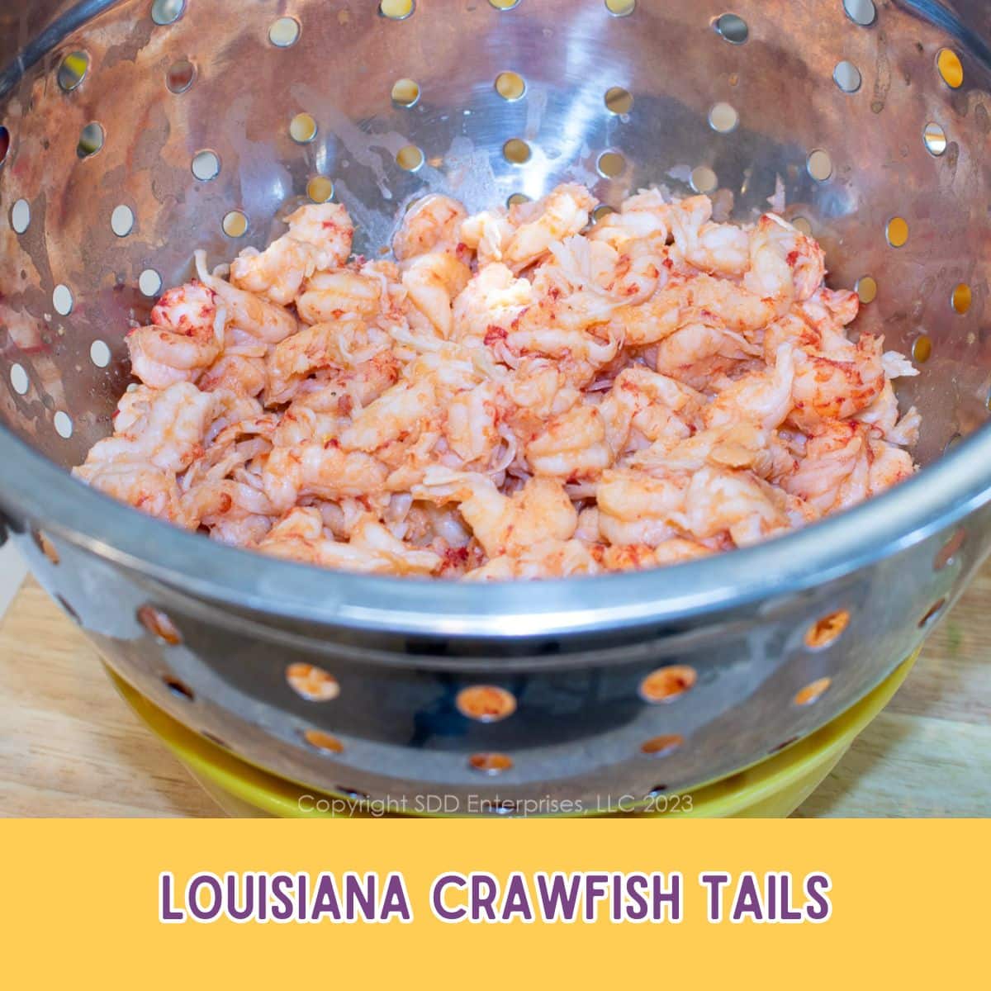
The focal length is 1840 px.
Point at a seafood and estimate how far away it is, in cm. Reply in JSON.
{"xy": [509, 392], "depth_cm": 42.6}
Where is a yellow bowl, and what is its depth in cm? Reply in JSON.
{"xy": [715, 798], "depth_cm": 38.6}
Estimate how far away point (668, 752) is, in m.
0.345
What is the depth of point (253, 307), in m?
0.465
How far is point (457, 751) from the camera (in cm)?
33.8
